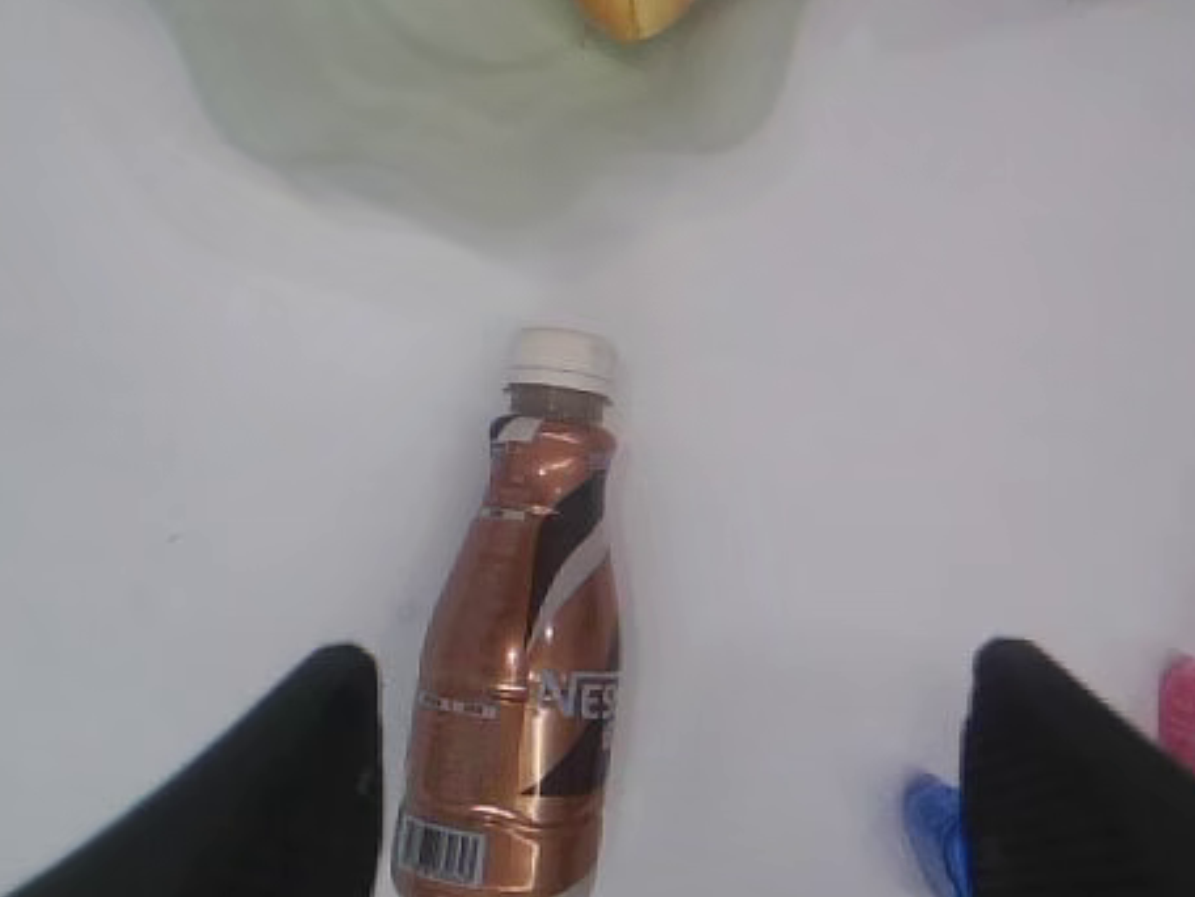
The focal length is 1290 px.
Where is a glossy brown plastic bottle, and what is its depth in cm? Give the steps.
Pixel: (522, 677)
Endpoints: (434, 615), (621, 644)
Size in the image = sqrt((621 - 434)**2 + (644 - 615)**2) = 189 px
Physical size ~ 5.3 cm
Distance = focal length * physical size / size in the image = 1290 * 5.3 / 189 = 36.2 cm
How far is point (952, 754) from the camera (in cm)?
41.4
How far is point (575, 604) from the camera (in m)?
0.357
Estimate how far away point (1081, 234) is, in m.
0.435
